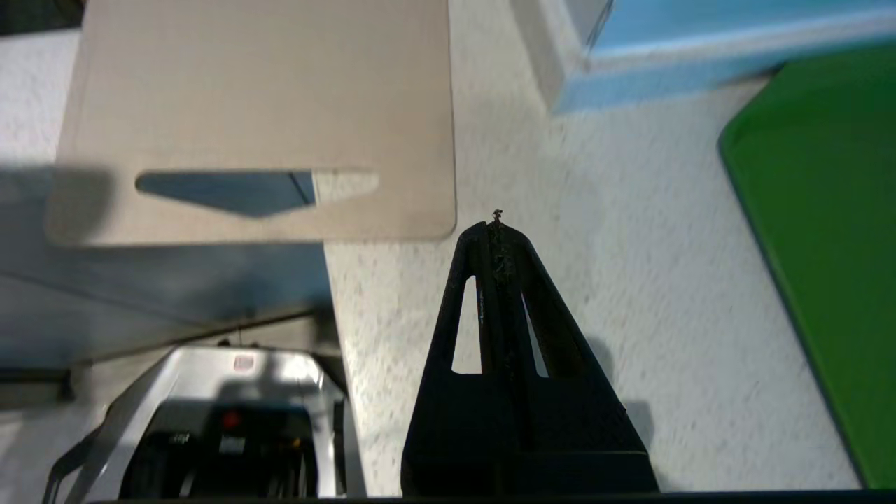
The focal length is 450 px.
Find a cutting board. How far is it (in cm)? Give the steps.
Location: (266, 99)
Edges: (63, 123), (452, 123)
Apparent size = 452 − 63 = 389 px
True size ≈ 25.2 cm
Depth = focal length × true size ÷ apparent size = 450 × 25.2 ÷ 389 = 29.2 cm
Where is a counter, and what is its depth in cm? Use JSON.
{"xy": [615, 280], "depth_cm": 29.3}
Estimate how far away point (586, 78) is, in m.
0.286
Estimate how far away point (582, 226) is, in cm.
30.2
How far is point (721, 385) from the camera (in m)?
0.278
